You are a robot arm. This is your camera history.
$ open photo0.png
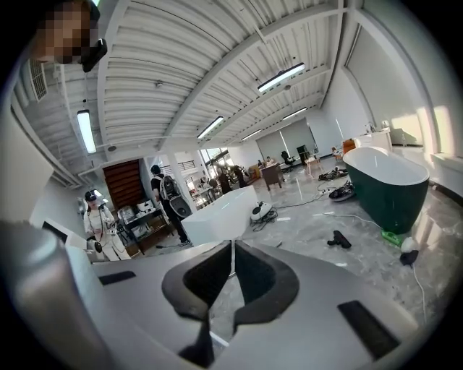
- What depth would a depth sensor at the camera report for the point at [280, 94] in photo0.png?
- Somewhere near 2.94 metres.
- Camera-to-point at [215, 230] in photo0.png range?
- The point at [215, 230] in photo0.png sits about 1.32 metres away.
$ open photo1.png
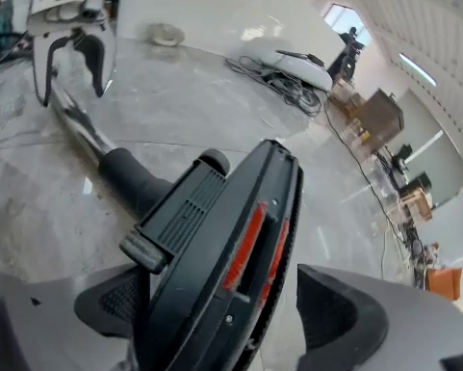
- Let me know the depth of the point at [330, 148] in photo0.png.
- I'd say 4.16 metres.
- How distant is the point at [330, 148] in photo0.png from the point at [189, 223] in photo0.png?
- Somewhere around 6.48 metres.
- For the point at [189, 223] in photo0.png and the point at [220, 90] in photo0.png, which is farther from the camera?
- That would be the point at [220, 90] in photo0.png.
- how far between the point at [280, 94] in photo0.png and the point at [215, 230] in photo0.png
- My estimate is 4.49 metres.
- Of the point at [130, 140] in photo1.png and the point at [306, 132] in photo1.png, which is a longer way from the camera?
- The point at [306, 132] in photo1.png, I'd say.
